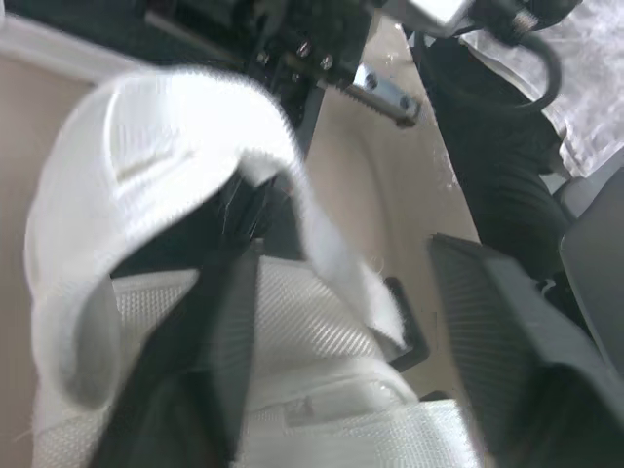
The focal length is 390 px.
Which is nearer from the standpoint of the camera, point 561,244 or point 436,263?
point 436,263

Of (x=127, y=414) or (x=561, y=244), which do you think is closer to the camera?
(x=127, y=414)

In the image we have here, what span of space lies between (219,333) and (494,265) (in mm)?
53

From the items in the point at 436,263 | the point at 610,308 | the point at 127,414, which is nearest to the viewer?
the point at 127,414

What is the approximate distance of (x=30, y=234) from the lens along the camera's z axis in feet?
0.262

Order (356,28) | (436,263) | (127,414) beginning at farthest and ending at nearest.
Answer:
(356,28) > (436,263) > (127,414)

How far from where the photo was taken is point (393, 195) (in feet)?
0.800

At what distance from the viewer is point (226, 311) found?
67mm

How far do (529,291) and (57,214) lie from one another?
0.301ft

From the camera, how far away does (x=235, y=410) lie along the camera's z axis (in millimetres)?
69

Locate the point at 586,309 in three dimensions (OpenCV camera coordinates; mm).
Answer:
(211, 59, 299)

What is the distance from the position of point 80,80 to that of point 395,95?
0.133 metres

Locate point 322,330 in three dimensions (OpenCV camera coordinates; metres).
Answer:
(0.002, 0.028, 0.112)

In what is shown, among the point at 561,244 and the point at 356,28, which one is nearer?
the point at 356,28

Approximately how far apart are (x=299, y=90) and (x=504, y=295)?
0.369ft

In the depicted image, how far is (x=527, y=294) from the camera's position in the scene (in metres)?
0.070

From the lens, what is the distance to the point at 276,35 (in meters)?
0.140

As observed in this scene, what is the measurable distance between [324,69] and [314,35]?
12 millimetres

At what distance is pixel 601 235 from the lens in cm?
29.5

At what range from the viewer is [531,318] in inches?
2.55

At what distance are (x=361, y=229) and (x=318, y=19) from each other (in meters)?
0.107

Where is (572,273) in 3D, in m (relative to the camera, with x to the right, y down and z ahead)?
(0.212, 0.033, 0.316)

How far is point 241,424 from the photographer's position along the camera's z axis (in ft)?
0.240
